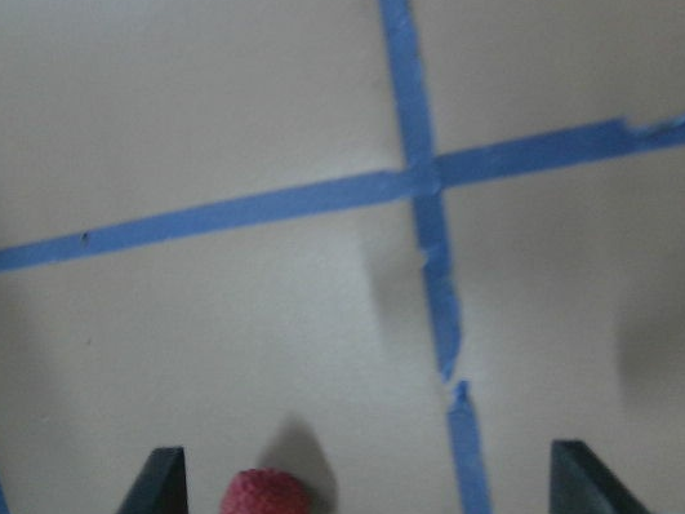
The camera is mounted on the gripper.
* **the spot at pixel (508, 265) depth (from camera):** 175 mm
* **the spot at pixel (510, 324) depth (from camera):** 179 mm
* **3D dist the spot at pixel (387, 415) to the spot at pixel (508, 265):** 65 mm
